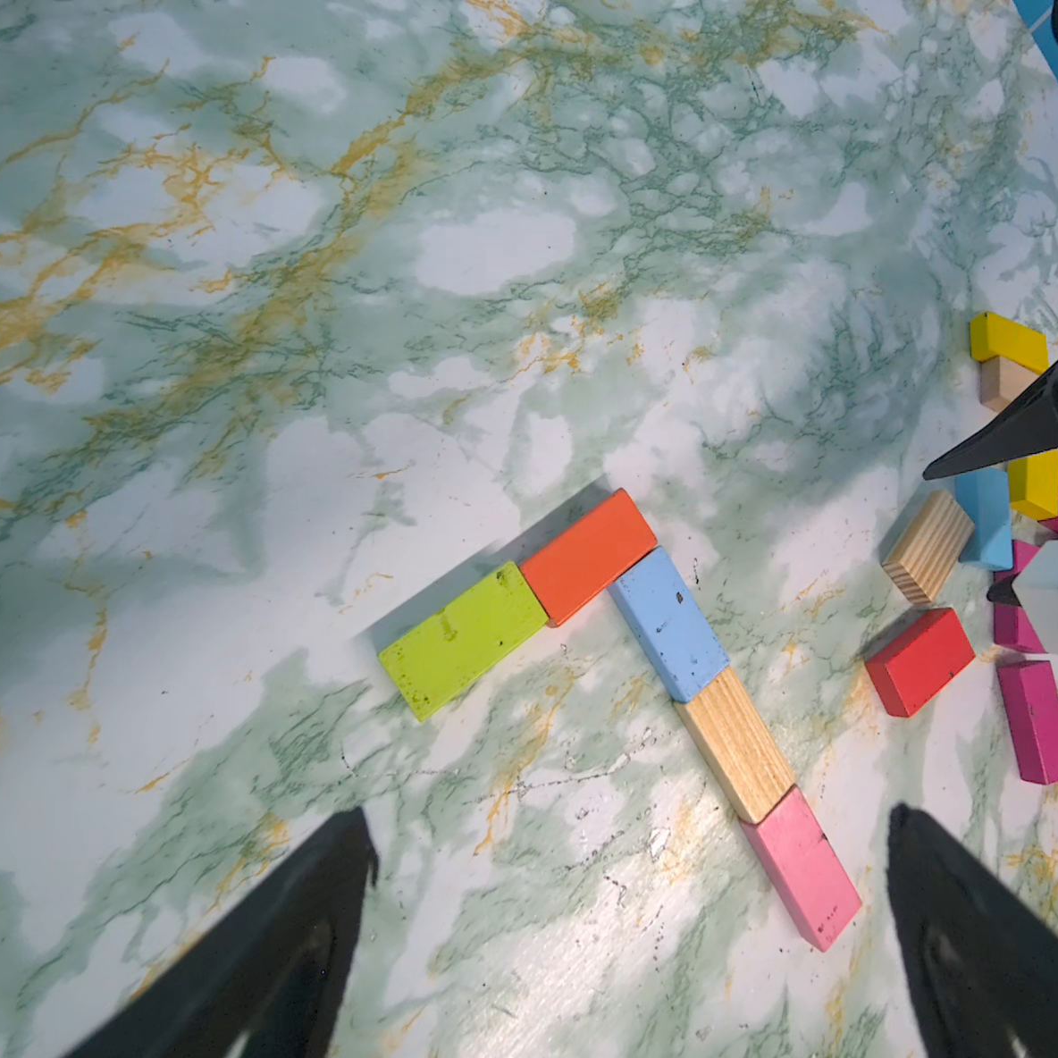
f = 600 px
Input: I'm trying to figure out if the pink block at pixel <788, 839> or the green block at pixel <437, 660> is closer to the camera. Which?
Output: The green block.
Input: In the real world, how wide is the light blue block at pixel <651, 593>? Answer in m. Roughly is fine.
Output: 0.03 metres.
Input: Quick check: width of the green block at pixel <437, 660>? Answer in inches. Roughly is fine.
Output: 1 inch.
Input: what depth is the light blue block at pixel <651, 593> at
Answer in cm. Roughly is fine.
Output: 27 centimetres.
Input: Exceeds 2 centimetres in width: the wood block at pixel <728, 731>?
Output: Yes.
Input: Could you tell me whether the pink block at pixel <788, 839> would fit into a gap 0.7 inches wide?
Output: No.
